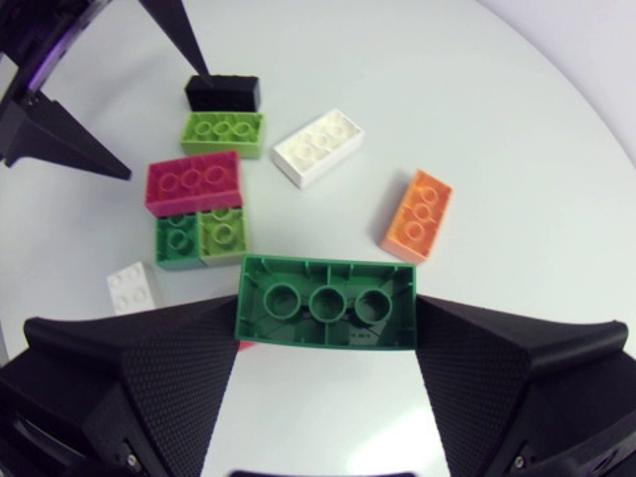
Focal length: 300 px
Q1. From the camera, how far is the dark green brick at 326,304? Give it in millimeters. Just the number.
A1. 109

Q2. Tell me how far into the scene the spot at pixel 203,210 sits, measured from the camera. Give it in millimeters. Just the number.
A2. 185

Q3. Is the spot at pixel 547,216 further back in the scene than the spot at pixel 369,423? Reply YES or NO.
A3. YES

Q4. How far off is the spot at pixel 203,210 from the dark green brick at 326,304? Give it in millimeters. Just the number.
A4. 116

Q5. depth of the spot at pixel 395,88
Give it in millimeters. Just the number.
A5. 269

